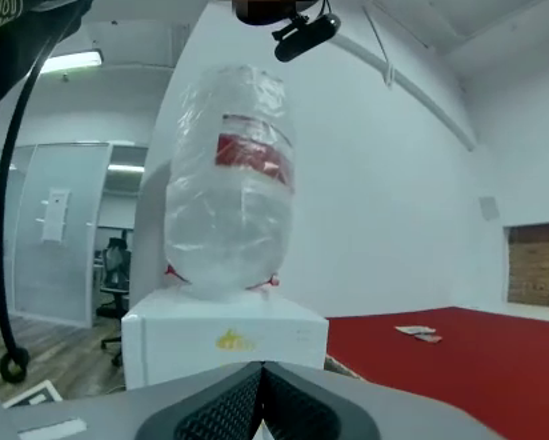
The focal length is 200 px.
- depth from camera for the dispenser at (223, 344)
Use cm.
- 20.9 cm
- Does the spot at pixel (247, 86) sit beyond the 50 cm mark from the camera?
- no
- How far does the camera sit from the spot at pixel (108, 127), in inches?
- 78.2 in
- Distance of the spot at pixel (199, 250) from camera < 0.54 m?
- yes
